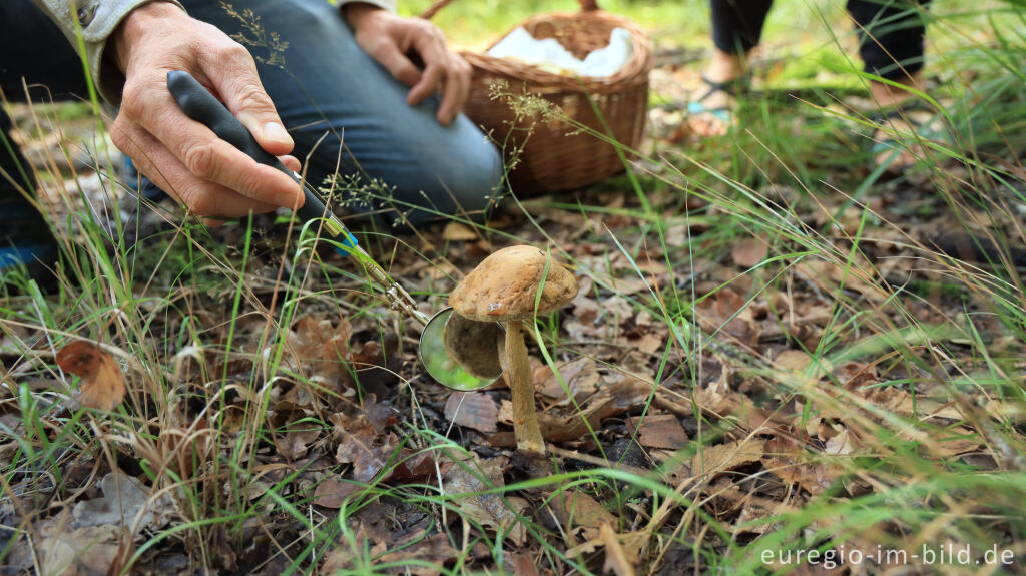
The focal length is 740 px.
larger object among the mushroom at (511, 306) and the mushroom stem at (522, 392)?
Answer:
The bigger one is the mushroom.
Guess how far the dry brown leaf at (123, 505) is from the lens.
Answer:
0.452 meters or so.
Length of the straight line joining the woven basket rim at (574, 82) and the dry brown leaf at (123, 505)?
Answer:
0.617 meters or so.
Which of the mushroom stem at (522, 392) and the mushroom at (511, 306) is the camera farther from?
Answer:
The mushroom stem lies farther out.
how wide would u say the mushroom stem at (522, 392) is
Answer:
Maybe 0.015 meters.
